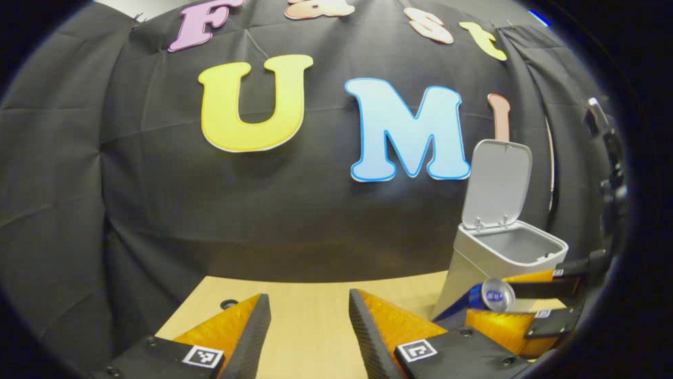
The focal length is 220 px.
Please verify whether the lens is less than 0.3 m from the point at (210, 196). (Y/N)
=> N
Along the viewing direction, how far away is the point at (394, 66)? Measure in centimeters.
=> 48.5
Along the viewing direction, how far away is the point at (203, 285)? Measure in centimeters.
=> 52.0
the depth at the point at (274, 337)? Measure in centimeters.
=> 36.2
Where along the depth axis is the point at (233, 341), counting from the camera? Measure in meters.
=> 0.067
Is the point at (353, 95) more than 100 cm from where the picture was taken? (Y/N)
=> N
